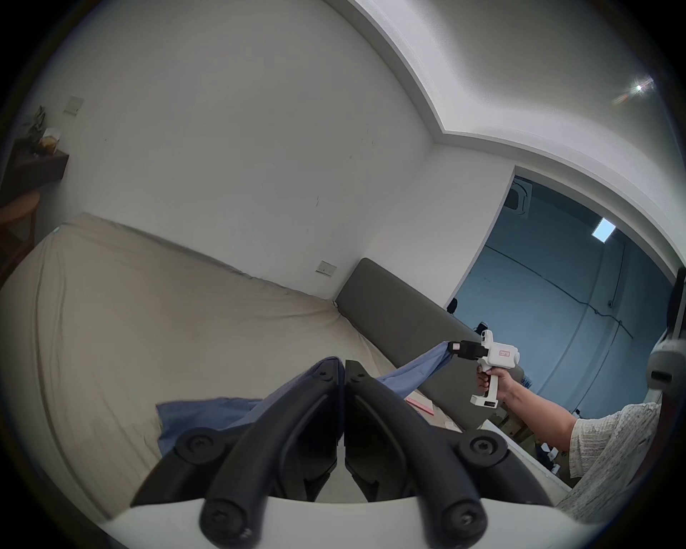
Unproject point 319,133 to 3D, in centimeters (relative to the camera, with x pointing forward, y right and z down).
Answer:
(104.5, -14.5, -86.7)

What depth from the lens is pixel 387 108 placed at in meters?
1.17

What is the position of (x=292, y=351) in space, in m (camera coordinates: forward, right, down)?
(0.814, -0.217, 0.327)

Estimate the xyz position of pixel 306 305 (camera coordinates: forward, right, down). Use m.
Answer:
(1.372, -0.253, 0.208)

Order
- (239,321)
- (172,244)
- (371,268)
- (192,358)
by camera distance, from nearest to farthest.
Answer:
1. (192,358)
2. (239,321)
3. (172,244)
4. (371,268)

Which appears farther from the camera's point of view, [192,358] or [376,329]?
[376,329]

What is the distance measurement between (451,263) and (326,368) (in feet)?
4.66

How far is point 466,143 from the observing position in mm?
1333

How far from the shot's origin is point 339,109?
39.94 inches

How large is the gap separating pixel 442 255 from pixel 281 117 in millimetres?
1367

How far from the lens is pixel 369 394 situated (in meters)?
0.07

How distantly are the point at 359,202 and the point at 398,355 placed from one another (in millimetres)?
1140

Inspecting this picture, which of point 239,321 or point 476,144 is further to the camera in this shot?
point 476,144

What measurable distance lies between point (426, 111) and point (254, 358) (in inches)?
81.75

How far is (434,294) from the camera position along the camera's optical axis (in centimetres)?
130.4

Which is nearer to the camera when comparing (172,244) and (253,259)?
(172,244)

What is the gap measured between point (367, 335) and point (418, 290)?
497mm

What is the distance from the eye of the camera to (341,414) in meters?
0.09

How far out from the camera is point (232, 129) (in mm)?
772

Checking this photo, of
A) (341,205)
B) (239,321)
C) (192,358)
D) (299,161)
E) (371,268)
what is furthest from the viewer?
(371,268)

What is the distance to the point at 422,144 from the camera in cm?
153.3

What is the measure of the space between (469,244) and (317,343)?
1179 millimetres

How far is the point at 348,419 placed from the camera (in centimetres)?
8.4
